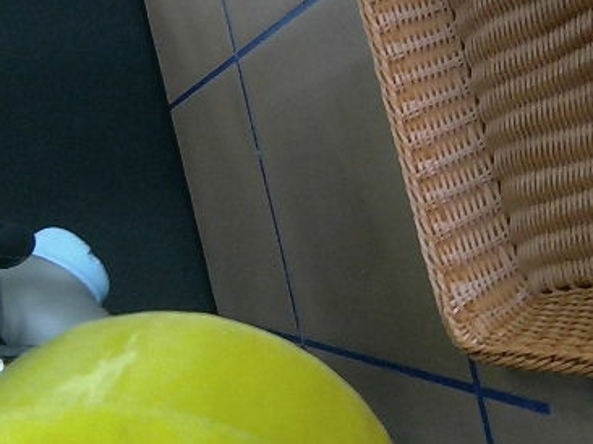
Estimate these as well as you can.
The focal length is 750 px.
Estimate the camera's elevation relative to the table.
359mm.
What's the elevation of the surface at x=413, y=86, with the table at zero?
46mm.
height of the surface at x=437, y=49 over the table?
24mm.
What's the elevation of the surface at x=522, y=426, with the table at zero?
0mm.
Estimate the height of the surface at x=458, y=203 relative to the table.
36mm.
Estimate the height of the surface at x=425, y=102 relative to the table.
41mm.
